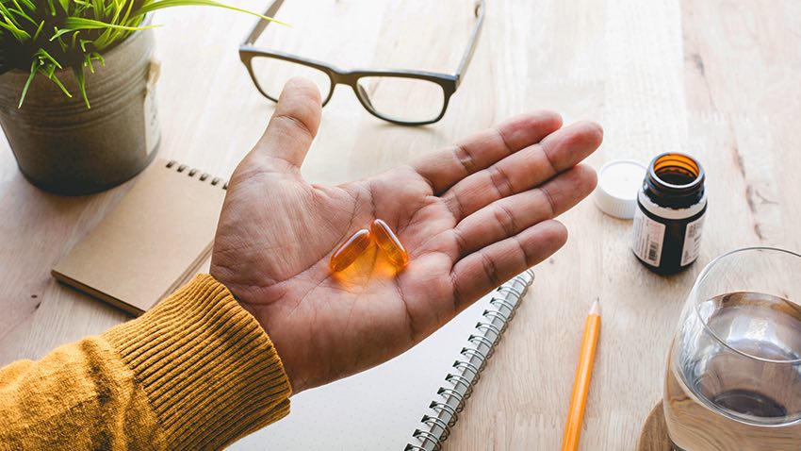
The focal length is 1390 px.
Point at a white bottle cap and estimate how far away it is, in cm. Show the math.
Location: (619, 188)
Edges: (611, 215), (628, 159)
Size in pixels = sqrt((628 - 611)^2 + (215 - 159)^2) = 59 px
Actual size ≈ 3.4 cm
Distance = focal length * actual size / size in pixels = 1390 * 3.4 / 59 = 80.1 cm
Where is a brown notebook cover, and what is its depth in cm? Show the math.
Location: (148, 239)
Edges: (86, 292), (218, 178)
Size in pixels = sqrt((218 - 86)^2 + (292 - 178)^2) = 174 px
Actual size ≈ 10.0 cm
Distance = focal length * actual size / size in pixels = 1390 * 10.0 / 174 = 79.9 cm
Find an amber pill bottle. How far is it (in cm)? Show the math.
Location: (670, 213)
Edges: (662, 274), (678, 153)
Size in pixels = sqrt((678 - 662)^2 + (274 - 153)^2) = 122 px
Actual size ≈ 6.6 cm
Distance = focal length * actual size / size in pixels = 1390 * 6.6 / 122 = 75.2 cm
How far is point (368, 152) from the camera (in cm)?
85.3
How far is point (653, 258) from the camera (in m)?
0.767
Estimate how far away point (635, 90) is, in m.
0.866
